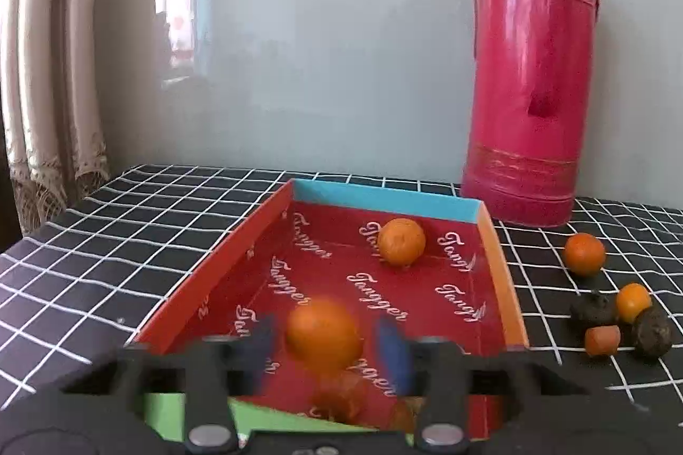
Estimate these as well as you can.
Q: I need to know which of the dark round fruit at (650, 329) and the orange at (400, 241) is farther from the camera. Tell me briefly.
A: the orange
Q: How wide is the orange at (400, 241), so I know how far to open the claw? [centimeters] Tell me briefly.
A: I'd put it at 3.8 cm.
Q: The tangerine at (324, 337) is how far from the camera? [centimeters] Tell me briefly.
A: It's about 13.4 cm away.
